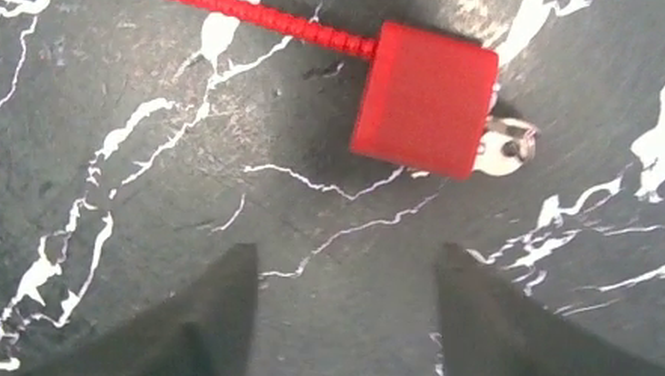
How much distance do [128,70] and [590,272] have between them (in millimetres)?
147

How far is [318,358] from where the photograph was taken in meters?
0.211

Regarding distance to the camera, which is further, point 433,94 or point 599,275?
point 599,275

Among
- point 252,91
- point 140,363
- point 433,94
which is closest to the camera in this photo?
point 140,363

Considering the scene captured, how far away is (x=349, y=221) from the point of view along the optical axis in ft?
0.637

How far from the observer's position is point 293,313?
206mm

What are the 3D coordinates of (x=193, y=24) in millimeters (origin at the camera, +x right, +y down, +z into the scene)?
(-37, -44, 176)

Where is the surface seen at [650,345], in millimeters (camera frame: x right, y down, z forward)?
(100, 49, 202)

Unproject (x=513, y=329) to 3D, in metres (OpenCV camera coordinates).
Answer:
(0.025, 0.020, 0.090)

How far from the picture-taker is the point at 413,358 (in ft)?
0.688

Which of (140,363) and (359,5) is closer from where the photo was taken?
(140,363)

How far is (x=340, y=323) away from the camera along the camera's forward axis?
0.677 feet

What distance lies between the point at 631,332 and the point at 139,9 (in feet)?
0.573

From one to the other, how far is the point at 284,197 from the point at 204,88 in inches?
1.51

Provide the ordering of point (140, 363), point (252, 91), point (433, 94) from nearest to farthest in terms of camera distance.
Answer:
point (140, 363) → point (433, 94) → point (252, 91)

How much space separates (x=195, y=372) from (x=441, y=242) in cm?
11.6

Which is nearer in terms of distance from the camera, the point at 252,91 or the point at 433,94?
the point at 433,94

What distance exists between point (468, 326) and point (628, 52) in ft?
0.352

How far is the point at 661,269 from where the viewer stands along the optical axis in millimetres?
195

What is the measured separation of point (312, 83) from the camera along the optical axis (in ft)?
0.591

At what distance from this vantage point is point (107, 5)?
0.575 ft

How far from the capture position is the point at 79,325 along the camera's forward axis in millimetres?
211

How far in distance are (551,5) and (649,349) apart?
0.374 feet
